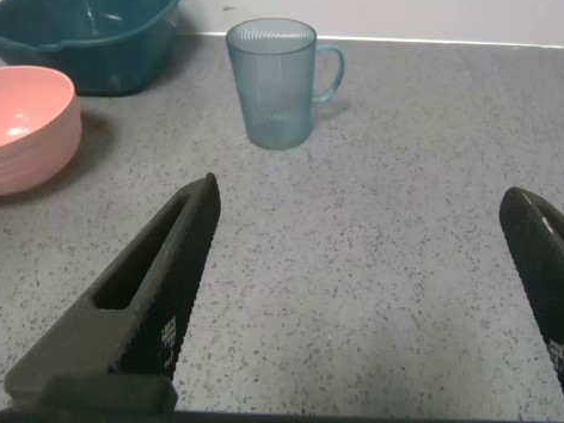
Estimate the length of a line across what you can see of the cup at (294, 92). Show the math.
True span: about 12.8 cm
Endpoints: (278, 19), (305, 139)
Span in the image = sqrt((305 - 278)^2 + (139 - 19)^2) = 123 px
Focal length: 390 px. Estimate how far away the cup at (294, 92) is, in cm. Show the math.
Distance from the camera = focal length * true span / span in the image = 390 * 12.8 / 123 = 40.6 cm
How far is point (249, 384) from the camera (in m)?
0.245
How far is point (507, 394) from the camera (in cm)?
24.4
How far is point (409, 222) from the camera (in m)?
0.345
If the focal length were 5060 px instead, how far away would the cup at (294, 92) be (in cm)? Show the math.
Distance from the camera = focal length * true span / span in the image = 5060 * 12.8 / 123 = 526.6 cm
